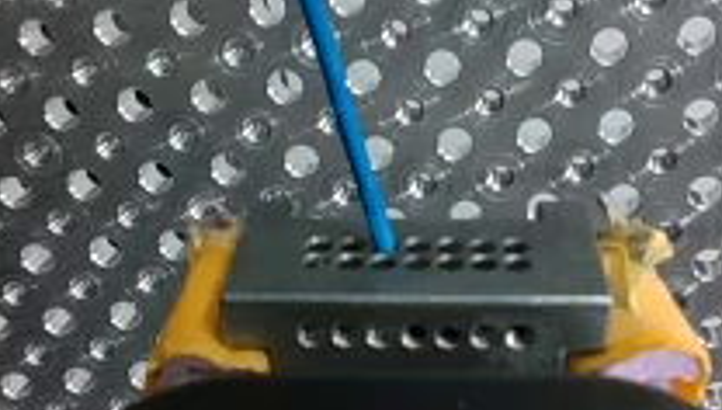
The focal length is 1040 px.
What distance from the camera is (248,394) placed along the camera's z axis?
89 mm

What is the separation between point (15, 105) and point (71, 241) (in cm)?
4.0

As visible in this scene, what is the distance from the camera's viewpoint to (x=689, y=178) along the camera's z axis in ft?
0.836

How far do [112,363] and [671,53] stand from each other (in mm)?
179

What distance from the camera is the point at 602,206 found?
262 millimetres

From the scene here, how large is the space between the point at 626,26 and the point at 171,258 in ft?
0.447

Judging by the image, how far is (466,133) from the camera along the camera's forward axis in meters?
0.260

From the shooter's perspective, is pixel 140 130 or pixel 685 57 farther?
pixel 140 130

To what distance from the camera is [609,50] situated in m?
0.245

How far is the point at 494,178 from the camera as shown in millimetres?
264

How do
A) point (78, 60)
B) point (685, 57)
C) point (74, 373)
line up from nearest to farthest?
point (685, 57)
point (78, 60)
point (74, 373)

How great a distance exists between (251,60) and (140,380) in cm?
10.6

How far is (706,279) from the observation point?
26.5 centimetres

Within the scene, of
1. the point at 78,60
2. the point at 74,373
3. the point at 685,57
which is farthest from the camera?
the point at 74,373

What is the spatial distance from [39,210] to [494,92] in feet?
0.421

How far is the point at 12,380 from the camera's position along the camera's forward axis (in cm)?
31.7

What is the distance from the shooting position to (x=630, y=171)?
0.257m

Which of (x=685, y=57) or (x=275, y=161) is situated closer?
(x=685, y=57)

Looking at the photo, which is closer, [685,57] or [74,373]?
[685,57]

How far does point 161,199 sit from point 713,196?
14.4 centimetres

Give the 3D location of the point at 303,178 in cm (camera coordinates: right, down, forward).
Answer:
(-1.5, -0.7, 27.2)

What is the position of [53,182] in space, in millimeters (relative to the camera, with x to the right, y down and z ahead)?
(-82, -6, 285)

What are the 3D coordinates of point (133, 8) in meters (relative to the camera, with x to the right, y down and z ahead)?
(-0.056, -0.049, 0.261)
